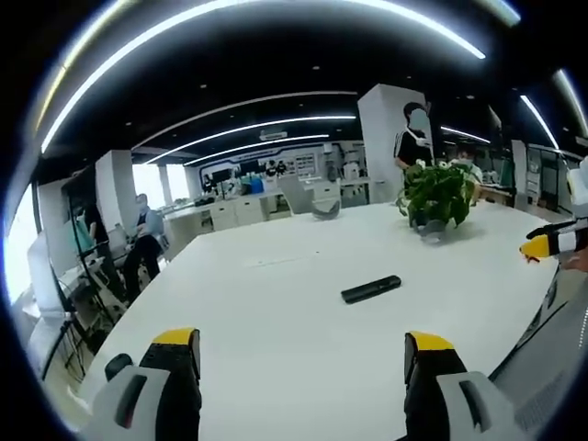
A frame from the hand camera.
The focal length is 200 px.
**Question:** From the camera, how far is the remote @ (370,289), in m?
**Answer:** Maybe 0.417 metres.

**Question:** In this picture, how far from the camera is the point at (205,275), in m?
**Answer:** Roughly 0.619 metres.

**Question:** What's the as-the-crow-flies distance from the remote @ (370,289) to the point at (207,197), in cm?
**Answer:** Around 350.6 centimetres, point to point.

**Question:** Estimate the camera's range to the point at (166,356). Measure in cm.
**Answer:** Looks like 6.2 centimetres.

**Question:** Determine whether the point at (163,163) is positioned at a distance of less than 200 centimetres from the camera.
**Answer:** No.

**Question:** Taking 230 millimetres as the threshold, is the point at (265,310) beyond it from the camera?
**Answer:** Yes.

